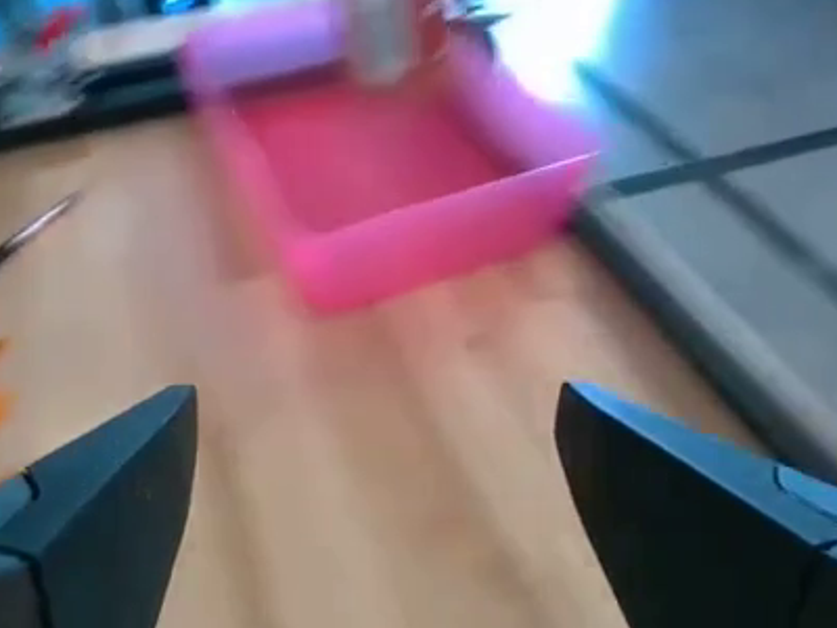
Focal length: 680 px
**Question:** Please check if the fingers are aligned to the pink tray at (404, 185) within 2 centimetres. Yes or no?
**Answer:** no

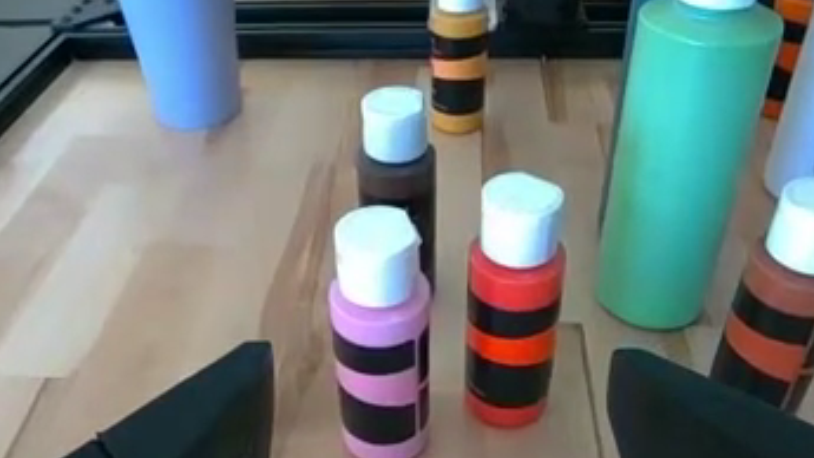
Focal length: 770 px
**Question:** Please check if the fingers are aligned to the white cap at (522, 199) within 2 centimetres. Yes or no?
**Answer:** no

